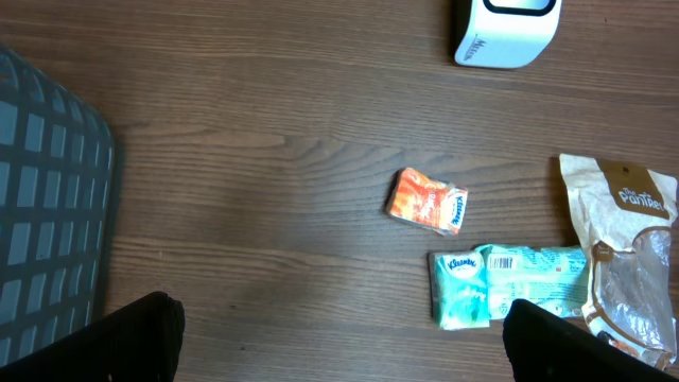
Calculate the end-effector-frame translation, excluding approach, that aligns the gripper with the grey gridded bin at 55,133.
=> left by 200 mm; up by 4 mm
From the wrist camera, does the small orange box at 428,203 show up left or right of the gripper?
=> right
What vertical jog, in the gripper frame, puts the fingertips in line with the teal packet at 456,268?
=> down by 149 mm
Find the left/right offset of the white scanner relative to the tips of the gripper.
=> right by 160 mm
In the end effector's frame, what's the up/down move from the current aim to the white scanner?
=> up by 70 mm
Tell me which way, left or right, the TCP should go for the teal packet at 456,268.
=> right
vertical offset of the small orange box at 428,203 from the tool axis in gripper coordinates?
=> down by 91 mm
